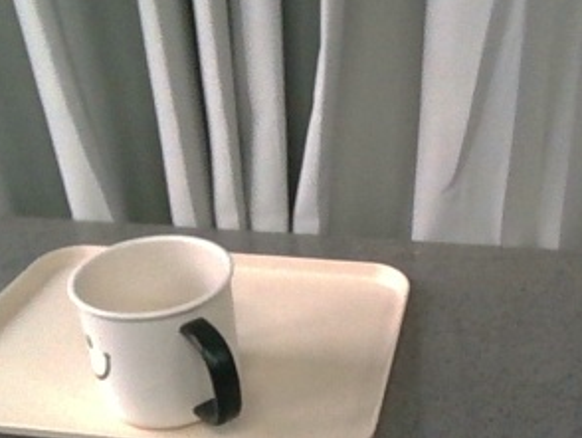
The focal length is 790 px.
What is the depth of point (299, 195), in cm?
68.1
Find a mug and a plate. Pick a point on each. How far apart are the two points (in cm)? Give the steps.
Mug: pixel (155, 329), depth ~ 42.3 cm
Plate: pixel (319, 355), depth ~ 53.8 cm
Difference across the image ~ 8.2 cm
Depth difference = 53.8 - 42.3 = 11.5 cm
Straight-line distance = sqrt(difference across the image**2 + depth difference**2) = sqrt(8.2**2 + 11.5**2) = 14.1 cm
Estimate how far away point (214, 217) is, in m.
0.719
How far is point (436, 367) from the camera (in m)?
0.526
